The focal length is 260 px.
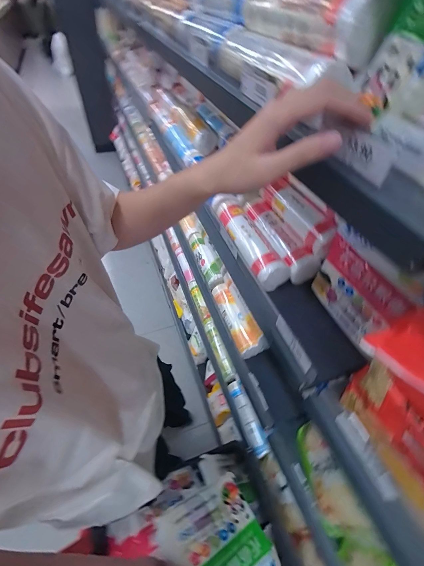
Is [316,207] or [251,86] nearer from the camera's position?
[251,86]

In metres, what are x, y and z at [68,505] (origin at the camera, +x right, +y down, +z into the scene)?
(-0.169, 0.262, 0.298)

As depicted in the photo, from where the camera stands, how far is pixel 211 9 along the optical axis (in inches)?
20.77

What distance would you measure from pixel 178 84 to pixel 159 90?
100 millimetres

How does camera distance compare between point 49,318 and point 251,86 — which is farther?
point 251,86

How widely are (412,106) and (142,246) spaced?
1.865 meters

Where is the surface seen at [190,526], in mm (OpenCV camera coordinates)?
(-37, 421, 439)

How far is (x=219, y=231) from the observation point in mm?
665

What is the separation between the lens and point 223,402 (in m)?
1.135

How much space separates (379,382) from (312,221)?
0.335 meters

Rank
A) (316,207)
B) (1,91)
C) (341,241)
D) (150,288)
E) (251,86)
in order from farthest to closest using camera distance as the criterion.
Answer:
(150,288) > (316,207) > (341,241) > (251,86) > (1,91)

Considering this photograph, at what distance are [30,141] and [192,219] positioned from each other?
87.9 centimetres

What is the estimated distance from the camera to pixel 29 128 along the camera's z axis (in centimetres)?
23.3

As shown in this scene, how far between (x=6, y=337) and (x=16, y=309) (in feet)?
0.087

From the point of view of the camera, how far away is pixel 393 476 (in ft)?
1.019

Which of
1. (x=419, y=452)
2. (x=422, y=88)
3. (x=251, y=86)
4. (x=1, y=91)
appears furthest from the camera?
(x=251, y=86)

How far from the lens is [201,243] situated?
1.008 m

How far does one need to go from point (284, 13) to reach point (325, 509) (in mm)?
817

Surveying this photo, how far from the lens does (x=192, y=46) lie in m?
0.535

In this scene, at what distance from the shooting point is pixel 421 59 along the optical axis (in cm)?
24.2

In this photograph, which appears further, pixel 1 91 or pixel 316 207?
pixel 316 207

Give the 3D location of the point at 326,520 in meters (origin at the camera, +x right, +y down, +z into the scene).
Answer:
(0.223, 0.463, 0.501)

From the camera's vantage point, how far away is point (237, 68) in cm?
41.3
